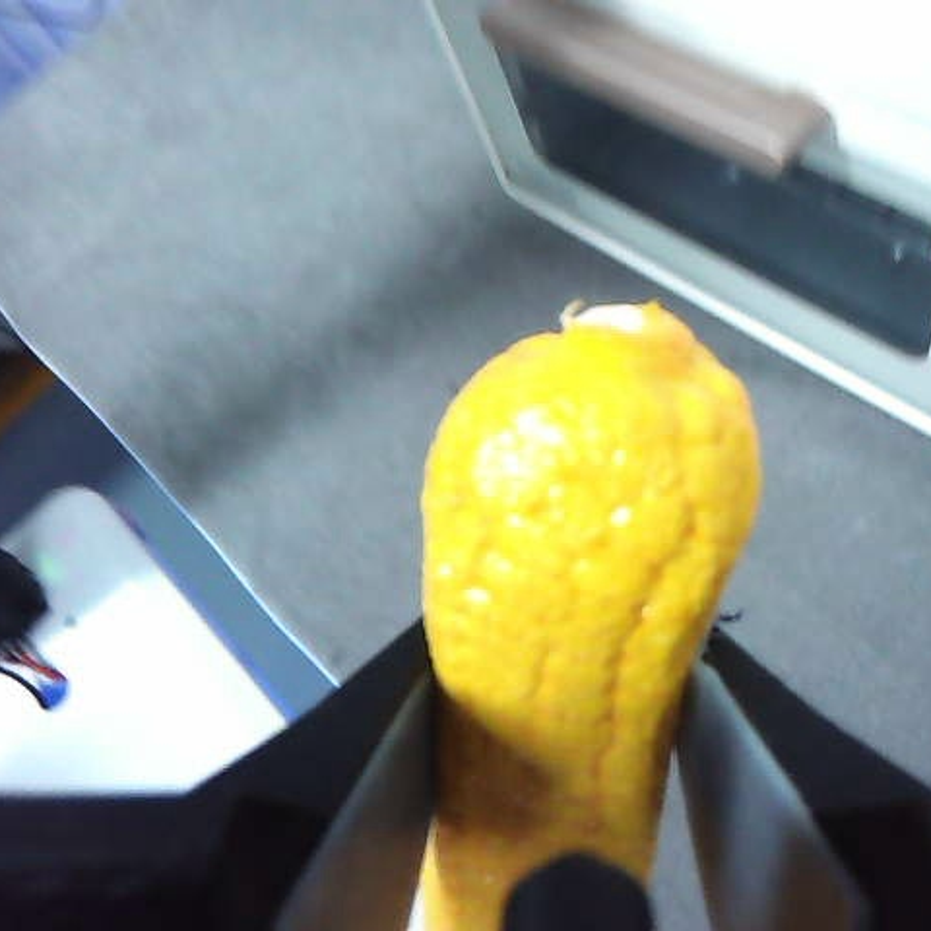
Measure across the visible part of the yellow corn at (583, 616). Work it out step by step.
Physical size ≈ 3.4 cm
Endpoints: (423, 616), (714, 617)
Size in the image = √((714 - 423)² + (617 - 616)²) = 291 px
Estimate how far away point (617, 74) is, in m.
0.300
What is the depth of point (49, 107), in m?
0.689
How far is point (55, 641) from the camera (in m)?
0.483
